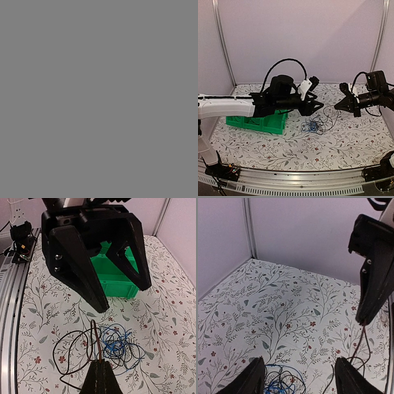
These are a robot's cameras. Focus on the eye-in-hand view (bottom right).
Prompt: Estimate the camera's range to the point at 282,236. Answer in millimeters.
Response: 625 millimeters.

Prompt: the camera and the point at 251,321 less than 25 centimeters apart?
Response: No.

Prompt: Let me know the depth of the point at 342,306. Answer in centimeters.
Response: 46.8 centimeters.

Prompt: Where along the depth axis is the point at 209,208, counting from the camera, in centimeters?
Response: 41.0 centimeters.

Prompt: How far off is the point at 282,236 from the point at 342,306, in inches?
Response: 16.7 inches.

